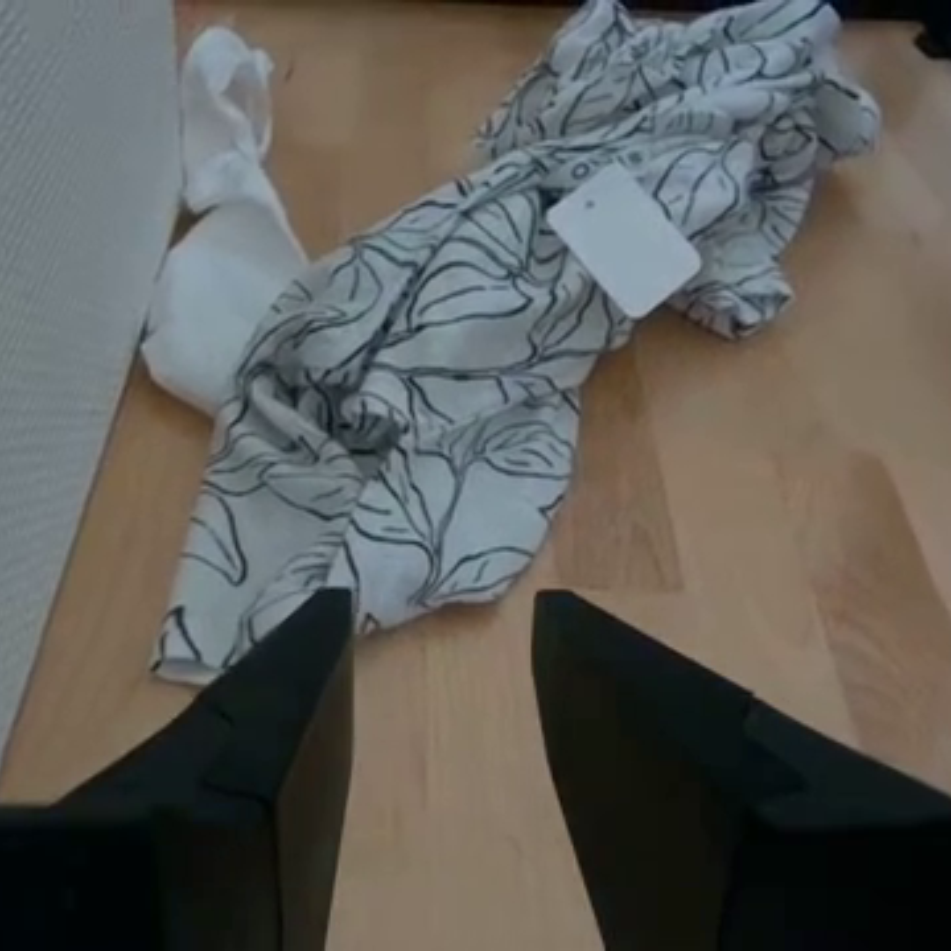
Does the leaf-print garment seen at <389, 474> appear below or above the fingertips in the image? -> above
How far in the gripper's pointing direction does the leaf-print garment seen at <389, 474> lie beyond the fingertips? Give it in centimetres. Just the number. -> 16.4
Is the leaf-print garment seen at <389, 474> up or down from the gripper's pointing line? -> down
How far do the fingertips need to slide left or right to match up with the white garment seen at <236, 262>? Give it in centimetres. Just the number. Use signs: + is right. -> -6.8
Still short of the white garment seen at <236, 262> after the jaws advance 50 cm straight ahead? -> no
